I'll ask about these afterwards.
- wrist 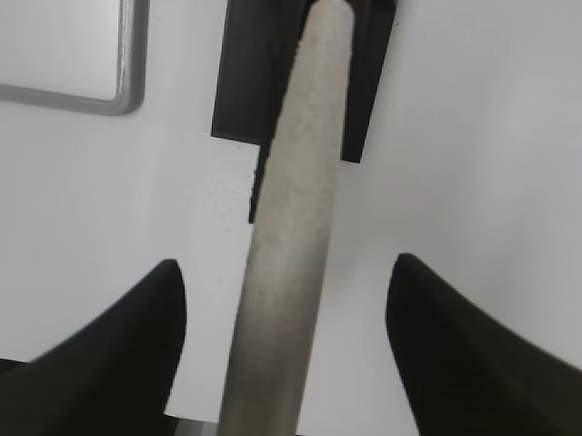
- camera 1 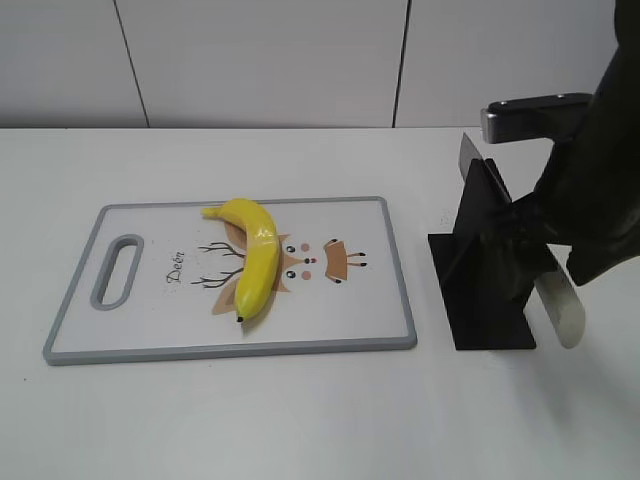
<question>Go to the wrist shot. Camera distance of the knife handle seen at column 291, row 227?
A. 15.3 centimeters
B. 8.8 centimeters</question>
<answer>B. 8.8 centimeters</answer>
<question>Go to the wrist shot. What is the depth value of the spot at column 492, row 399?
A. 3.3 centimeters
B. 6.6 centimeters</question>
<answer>B. 6.6 centimeters</answer>
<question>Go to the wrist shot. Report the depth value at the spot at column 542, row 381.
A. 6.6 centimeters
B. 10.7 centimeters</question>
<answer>A. 6.6 centimeters</answer>
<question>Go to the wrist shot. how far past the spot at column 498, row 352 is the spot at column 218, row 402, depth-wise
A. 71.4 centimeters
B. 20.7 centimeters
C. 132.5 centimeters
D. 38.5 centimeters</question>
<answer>B. 20.7 centimeters</answer>
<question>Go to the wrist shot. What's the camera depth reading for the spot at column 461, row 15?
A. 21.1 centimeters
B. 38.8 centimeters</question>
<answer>A. 21.1 centimeters</answer>
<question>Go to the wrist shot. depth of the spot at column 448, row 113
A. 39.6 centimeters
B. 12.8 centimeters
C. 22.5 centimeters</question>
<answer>C. 22.5 centimeters</answer>
